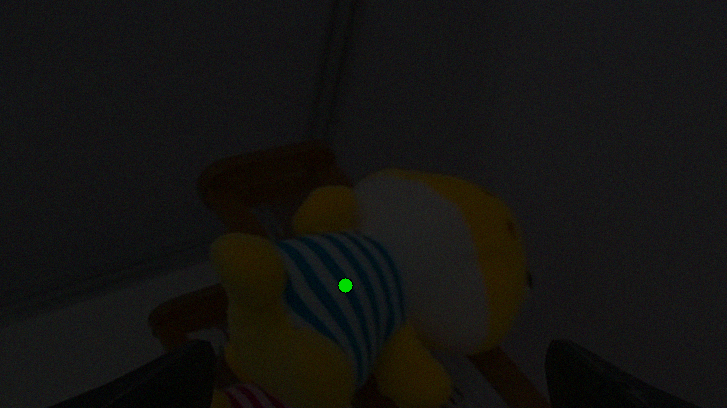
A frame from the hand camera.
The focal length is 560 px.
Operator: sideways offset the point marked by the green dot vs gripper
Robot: 0.018 m left.
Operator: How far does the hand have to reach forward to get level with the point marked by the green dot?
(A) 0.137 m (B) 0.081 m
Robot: (B) 0.081 m
